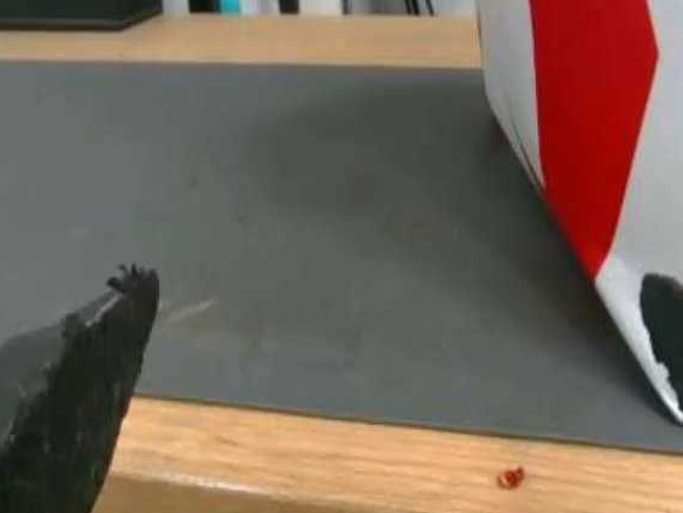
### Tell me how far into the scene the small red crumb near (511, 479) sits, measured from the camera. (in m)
~0.173 m

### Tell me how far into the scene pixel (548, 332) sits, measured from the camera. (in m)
~0.230 m

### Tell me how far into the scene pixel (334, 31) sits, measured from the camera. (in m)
~0.706 m

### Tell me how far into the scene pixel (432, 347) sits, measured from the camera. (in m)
~0.224 m

